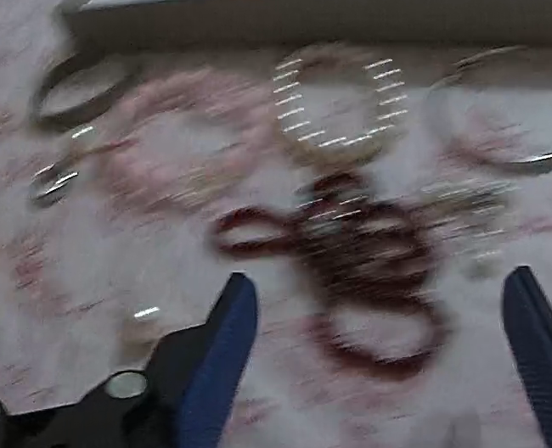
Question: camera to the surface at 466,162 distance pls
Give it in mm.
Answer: I'd estimate 179 millimetres.

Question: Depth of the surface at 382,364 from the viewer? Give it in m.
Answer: About 0.142 metres.

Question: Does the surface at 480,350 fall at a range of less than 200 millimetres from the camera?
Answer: yes

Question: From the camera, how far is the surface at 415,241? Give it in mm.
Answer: About 161 millimetres from the camera.

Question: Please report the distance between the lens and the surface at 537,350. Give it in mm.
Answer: It's 88 millimetres away.

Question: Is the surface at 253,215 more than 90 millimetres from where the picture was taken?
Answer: yes

